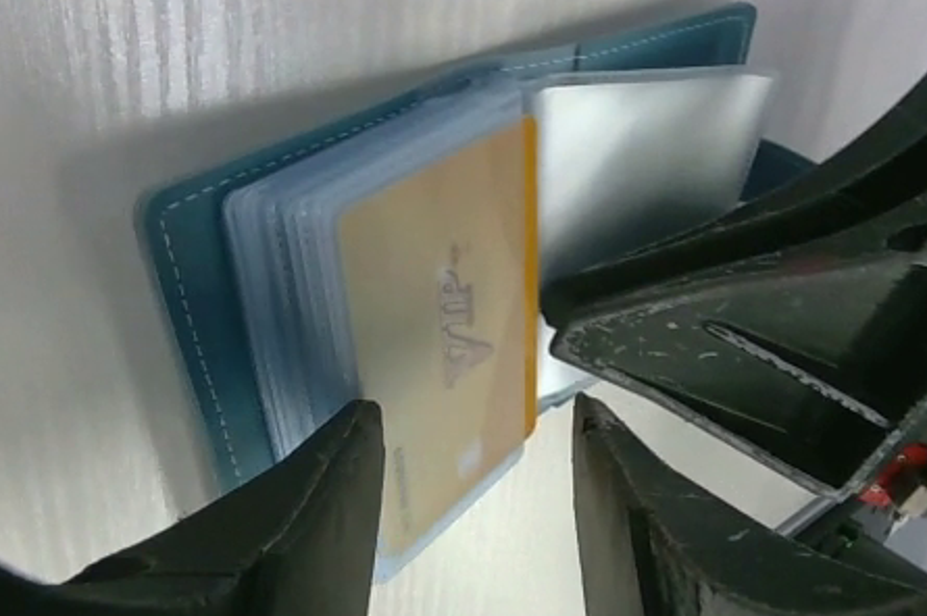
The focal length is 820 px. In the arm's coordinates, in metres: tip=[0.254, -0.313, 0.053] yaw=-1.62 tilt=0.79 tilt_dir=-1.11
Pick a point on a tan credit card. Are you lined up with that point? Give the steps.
Tan credit card: pixel (438, 246)
Spot straight below the gripper: (412, 377)
Gap right in the image ≈ 0.009 m
Gap up in the image ≈ 0.025 m
Image right, in the arm's axes = (cos(yaw), sin(yaw)) = (cos(-1.62), sin(-1.62)) = (-0.049, -0.999)
Image up, in the arm's axes = (-sin(yaw), cos(yaw)) = (0.999, -0.049)
Move = gap right · image right + gap up · image up = 0.009 · (-0.049, -0.999) + 0.025 · (0.999, -0.049) = (0.025, -0.010) m
Target = tip + move = (0.254, -0.313) + (0.025, -0.010) = (0.279, -0.323) m
Length of the move = √(0.025² + (-0.010)²) = 0.027 m
Lined up (within 0.02 m)? 0.027 ≥ 0.02, so no
